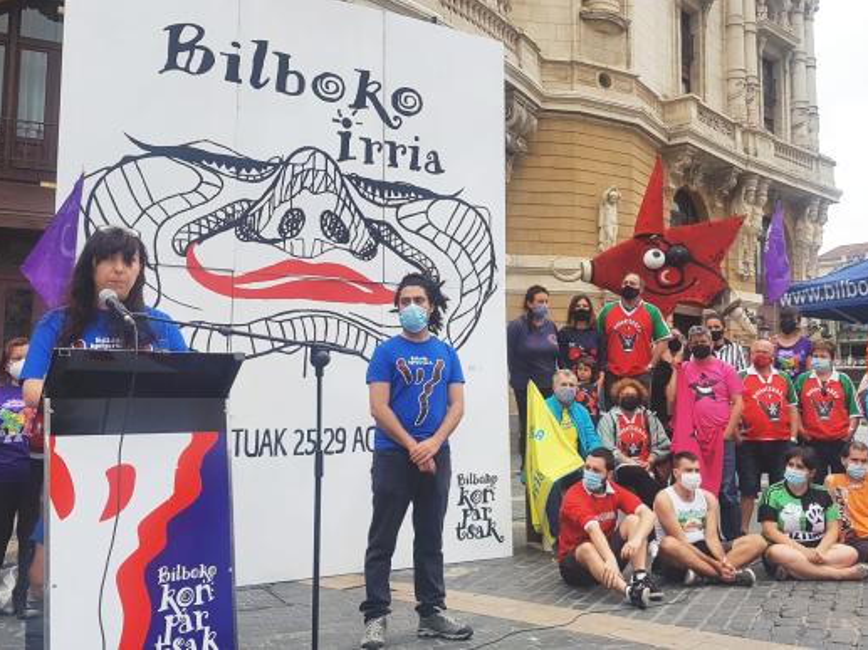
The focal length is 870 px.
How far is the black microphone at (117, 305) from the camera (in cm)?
319.9
